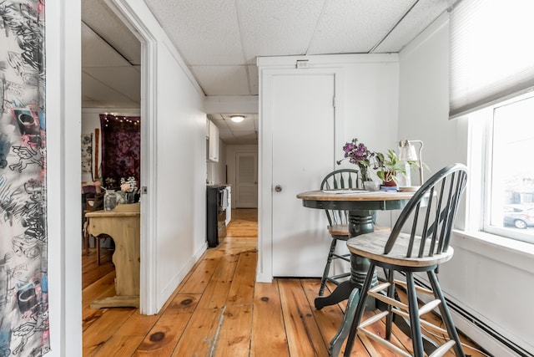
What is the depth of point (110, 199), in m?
1.971
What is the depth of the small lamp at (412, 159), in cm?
149.1
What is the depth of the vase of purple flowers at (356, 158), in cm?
157.9
